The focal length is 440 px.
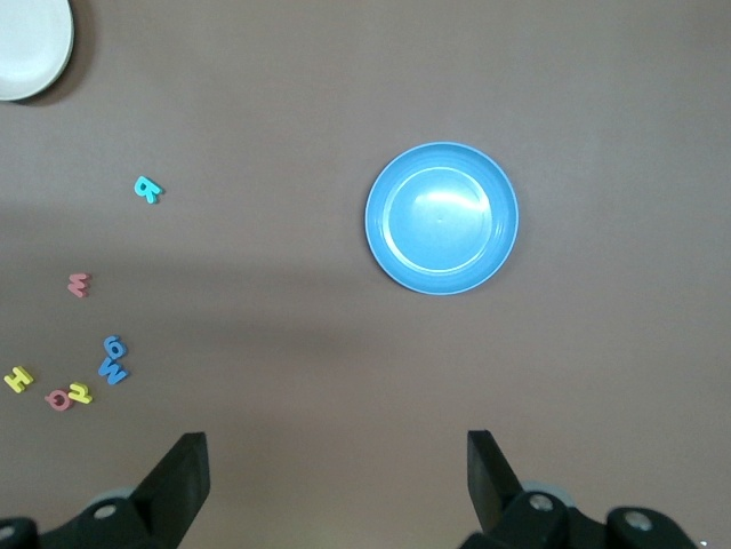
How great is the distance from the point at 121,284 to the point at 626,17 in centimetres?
76.6

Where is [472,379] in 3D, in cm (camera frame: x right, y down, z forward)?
(14.7, 14.4, 62.0)

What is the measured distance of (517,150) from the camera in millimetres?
579

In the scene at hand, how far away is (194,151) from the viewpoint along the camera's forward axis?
608 mm

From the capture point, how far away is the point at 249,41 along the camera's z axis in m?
0.585

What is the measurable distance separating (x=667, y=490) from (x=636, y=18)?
63.5 centimetres

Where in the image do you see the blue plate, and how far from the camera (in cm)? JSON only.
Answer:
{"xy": [443, 216], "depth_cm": 59.1}

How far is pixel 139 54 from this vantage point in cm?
59.7

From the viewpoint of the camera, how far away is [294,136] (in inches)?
23.51

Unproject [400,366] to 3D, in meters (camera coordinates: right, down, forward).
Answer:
(0.046, 0.127, 0.625)

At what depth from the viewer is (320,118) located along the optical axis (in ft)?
1.941

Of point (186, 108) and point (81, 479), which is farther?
point (81, 479)

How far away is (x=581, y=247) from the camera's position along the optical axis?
58.8 centimetres

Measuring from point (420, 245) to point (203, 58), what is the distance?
0.386 m

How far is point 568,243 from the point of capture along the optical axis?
0.589 metres

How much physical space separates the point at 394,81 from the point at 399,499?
590mm
